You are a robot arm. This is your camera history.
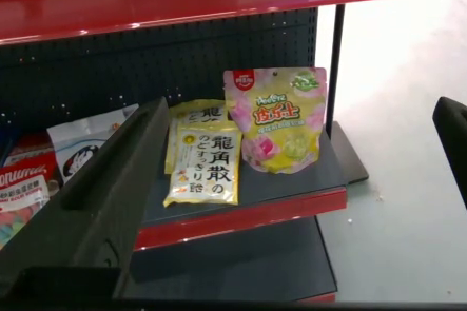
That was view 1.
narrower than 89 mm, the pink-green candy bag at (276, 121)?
Nope.

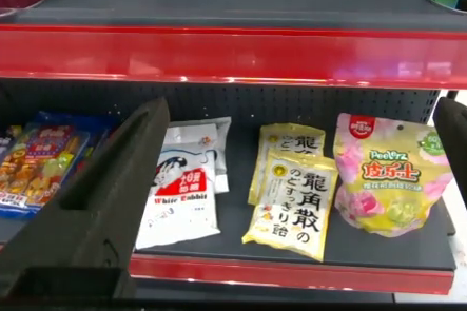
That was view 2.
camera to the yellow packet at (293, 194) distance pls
602 mm.

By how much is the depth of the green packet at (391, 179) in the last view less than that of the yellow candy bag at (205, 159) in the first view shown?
152 mm.

